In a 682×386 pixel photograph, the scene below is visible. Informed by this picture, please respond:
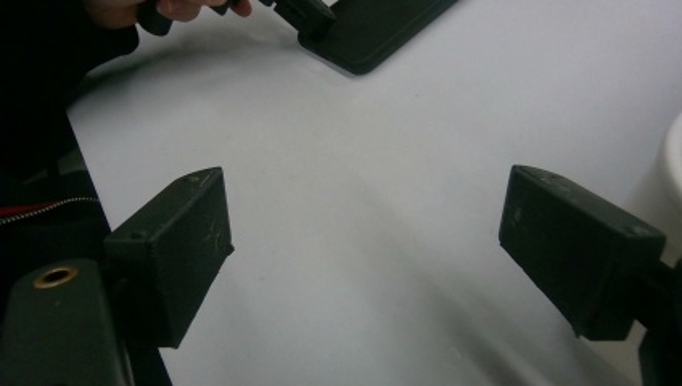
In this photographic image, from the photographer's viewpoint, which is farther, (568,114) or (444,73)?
(444,73)

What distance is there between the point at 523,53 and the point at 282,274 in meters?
0.194

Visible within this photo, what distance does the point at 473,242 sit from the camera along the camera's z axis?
15.6 cm

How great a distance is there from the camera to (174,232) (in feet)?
0.242

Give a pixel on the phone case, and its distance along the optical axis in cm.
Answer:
(378, 28), 25.4 cm

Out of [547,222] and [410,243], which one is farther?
[410,243]

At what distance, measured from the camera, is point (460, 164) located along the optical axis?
0.180 m

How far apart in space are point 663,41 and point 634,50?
1.6cm

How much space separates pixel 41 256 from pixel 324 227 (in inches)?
6.70

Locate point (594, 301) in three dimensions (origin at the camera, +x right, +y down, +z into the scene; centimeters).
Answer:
(5.3, 2.2, 7.2)

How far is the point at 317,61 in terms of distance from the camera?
0.847 ft

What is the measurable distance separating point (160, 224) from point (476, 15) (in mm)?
256

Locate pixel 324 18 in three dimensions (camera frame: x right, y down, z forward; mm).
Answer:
(-11, -126, 249)

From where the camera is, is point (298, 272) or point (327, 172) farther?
point (327, 172)

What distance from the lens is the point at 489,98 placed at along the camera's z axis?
7.88 inches

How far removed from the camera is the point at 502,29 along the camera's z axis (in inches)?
9.09

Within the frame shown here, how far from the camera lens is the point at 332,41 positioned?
0.259 m

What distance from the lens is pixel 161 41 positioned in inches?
13.11
